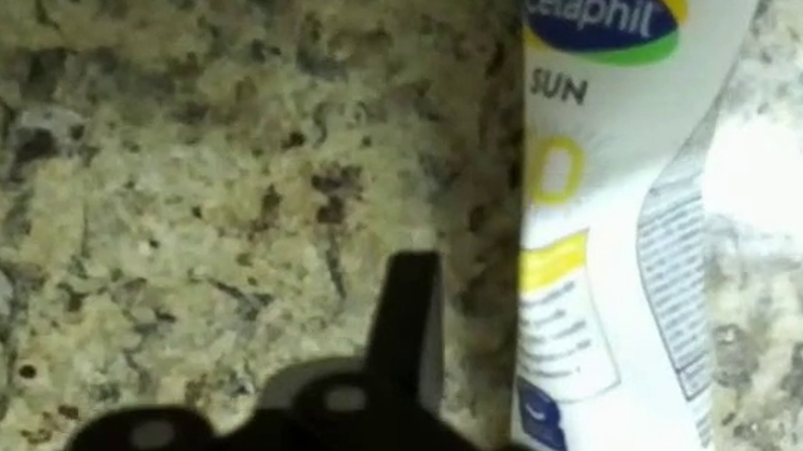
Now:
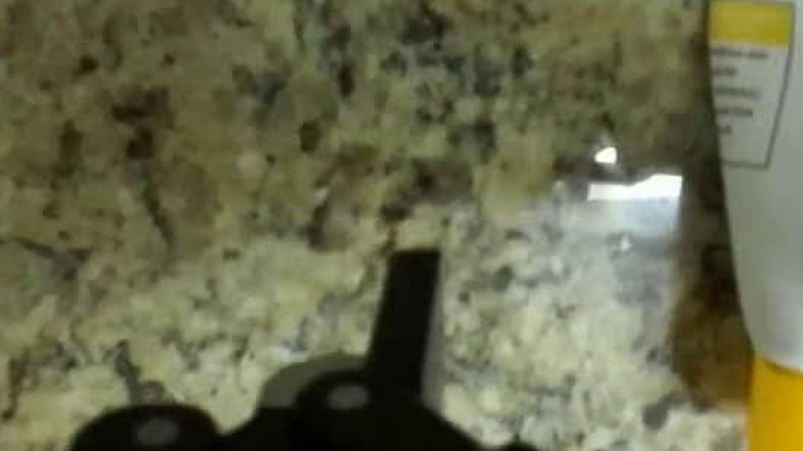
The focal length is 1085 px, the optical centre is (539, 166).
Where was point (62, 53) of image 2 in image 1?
[276, 128]
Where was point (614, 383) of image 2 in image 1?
out of view
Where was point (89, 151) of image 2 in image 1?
[286, 212]
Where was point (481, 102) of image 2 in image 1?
hidden
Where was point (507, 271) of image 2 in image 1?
hidden
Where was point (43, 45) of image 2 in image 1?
[261, 119]
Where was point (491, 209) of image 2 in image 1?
hidden
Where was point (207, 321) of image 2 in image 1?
hidden
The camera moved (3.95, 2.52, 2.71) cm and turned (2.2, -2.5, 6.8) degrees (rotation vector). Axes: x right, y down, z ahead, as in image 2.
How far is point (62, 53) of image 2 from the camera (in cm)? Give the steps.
Same point in image 1: (276, 128)
Lens distortion: small
With the camera's turn undone = (276, 128) rotated by (-2.2, 2.5, -6.8) degrees = (325, 198)
Parallax in x = 325 - 62 = 263 px
Pixels from centre = 325 - 539 = -214 px
Depth = (focal length × move right - pixels from centre × move ahead) / parallax = (1085 × 3.95 - (-214) × 2.71) / 263 = (4285.75 - (-579.94)) / 263 = 4865.69 / 263 = 18.5 cm
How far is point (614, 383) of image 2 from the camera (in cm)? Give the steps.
Same point in image 1: out of view, so can't triangulate
Depth ≈ 21.3 cm
